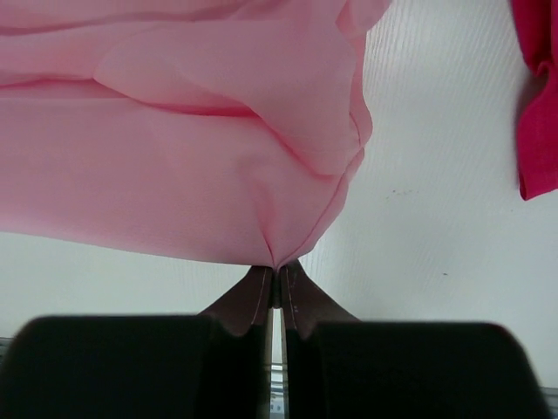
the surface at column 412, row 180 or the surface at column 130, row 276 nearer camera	surface at column 412, row 180
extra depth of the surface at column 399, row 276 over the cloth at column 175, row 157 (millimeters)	131
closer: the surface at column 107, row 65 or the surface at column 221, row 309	surface at column 221, row 309
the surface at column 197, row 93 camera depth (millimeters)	187
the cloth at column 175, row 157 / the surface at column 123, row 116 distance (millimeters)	44
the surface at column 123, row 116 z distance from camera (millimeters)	203
